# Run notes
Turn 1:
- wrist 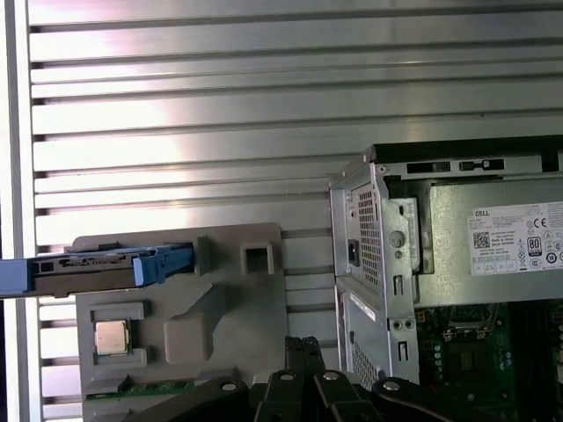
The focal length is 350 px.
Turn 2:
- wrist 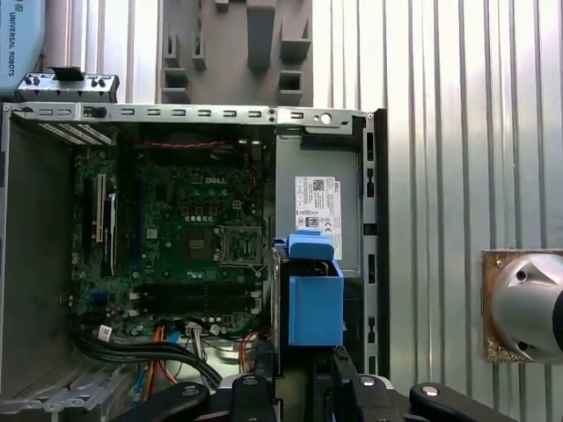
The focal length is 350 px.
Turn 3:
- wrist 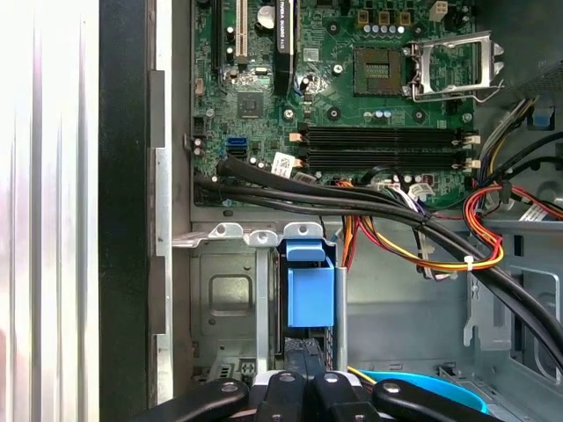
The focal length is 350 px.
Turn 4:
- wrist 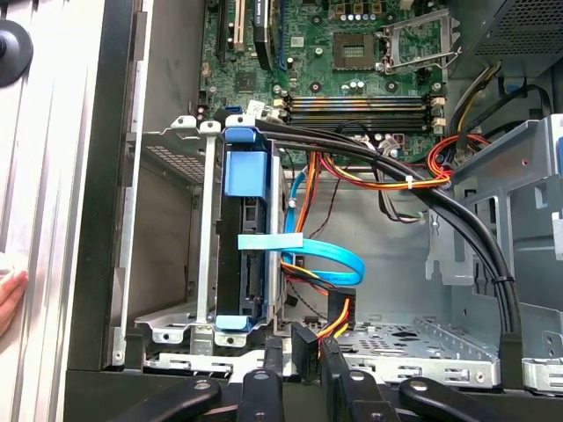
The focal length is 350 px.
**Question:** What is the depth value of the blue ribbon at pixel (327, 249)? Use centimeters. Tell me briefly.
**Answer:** Its depth is about 18.2 cm.

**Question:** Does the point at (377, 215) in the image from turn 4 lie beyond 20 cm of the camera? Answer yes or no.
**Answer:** yes

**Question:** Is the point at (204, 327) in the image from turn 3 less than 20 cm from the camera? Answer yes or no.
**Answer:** no

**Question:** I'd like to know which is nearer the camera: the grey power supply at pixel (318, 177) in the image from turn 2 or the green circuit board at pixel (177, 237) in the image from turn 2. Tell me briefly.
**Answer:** The grey power supply, I think.

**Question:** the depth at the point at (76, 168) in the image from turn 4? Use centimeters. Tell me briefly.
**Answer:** The depth is 38.0 cm.

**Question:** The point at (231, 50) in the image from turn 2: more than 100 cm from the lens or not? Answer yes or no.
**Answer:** no

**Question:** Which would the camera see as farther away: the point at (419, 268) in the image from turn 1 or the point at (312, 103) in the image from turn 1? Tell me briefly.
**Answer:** The point at (312, 103) in the image from turn 1 lies farther out.

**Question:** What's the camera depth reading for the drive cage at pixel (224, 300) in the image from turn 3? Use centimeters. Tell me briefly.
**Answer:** Maybe 30.4 cm.

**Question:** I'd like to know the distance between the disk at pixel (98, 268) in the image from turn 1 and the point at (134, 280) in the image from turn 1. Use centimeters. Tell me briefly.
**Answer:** ~2.4 cm

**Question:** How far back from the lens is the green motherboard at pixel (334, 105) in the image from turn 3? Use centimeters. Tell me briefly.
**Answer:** The depth is 29.6 cm.

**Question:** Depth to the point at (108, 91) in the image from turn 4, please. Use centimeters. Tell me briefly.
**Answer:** About 19.6 cm from the camera.

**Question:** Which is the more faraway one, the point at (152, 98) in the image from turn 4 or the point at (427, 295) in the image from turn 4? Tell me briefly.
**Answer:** The point at (427, 295) in the image from turn 4 lies farther out.

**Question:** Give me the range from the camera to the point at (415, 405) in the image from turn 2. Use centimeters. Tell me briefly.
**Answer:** I'd estimate 10.7 cm.

